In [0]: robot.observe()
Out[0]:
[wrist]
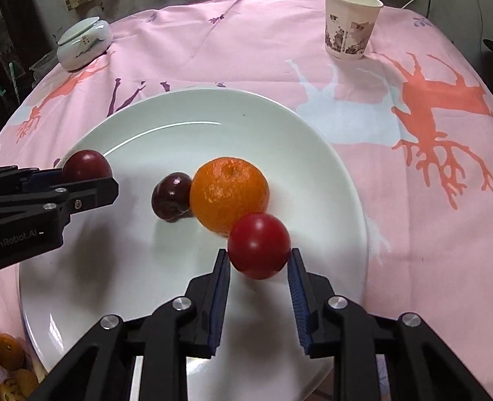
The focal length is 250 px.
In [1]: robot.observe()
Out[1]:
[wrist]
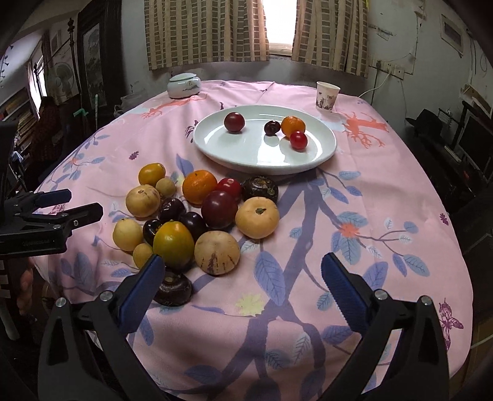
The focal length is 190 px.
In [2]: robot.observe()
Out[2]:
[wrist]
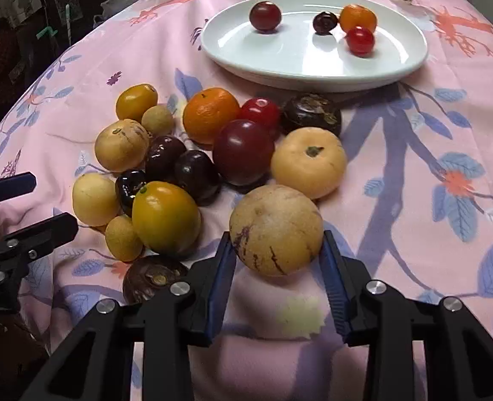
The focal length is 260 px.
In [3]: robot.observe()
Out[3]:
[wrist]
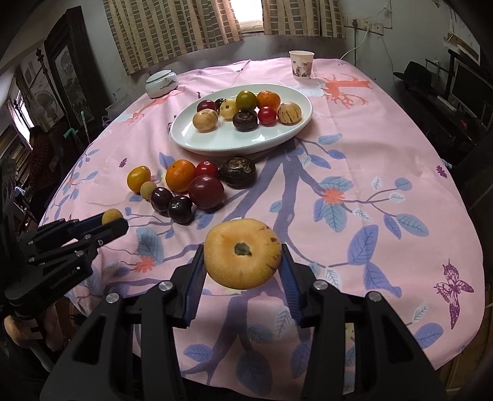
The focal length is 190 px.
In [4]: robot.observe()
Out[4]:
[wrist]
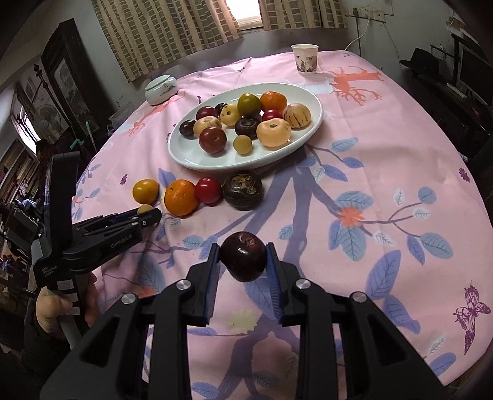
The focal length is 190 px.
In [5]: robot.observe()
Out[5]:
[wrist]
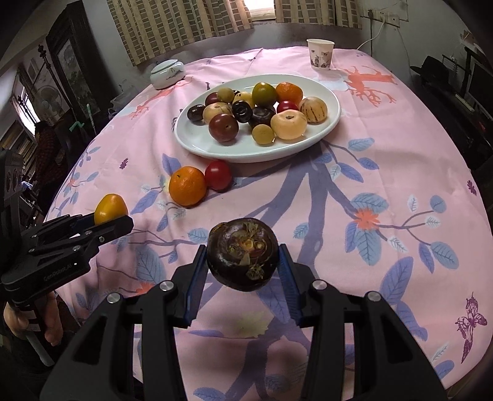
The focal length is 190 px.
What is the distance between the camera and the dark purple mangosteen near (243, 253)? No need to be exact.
102 millimeters
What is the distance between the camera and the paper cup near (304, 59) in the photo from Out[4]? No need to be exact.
365 millimeters
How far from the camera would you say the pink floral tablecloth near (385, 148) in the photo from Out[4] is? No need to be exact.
191 millimeters
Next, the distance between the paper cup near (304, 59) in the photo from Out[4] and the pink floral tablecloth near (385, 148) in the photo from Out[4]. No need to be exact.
341 millimeters
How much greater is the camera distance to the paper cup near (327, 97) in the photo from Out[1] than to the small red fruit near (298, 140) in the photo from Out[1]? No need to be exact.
146 millimeters
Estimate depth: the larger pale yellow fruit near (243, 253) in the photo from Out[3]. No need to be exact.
98 millimeters
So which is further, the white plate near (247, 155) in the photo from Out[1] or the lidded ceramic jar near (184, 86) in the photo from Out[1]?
the lidded ceramic jar
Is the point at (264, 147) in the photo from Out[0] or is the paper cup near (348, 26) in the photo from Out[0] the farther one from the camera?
the paper cup near (348, 26) in the photo from Out[0]
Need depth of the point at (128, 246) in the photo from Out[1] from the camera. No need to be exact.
170 millimeters
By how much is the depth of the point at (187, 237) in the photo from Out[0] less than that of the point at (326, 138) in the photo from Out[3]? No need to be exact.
93 millimeters
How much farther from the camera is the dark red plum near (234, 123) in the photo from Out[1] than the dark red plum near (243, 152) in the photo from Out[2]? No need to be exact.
187 millimeters
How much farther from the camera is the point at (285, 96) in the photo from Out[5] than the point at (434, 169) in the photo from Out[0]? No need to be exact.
95 millimeters
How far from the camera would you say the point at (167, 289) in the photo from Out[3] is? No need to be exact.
73 millimeters
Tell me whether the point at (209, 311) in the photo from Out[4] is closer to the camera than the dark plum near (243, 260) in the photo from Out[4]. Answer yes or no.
yes
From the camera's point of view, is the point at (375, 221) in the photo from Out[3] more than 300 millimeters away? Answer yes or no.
no
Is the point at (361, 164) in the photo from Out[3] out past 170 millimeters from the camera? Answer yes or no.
yes
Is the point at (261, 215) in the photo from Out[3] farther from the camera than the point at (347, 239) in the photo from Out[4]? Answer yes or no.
yes
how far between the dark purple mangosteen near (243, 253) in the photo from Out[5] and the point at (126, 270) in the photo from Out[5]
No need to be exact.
163 millimeters
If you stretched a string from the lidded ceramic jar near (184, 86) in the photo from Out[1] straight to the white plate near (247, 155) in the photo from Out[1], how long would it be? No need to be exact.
501 millimeters
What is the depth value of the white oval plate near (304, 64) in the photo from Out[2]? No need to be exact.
229 millimeters
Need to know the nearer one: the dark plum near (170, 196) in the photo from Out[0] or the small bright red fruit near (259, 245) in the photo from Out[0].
the small bright red fruit
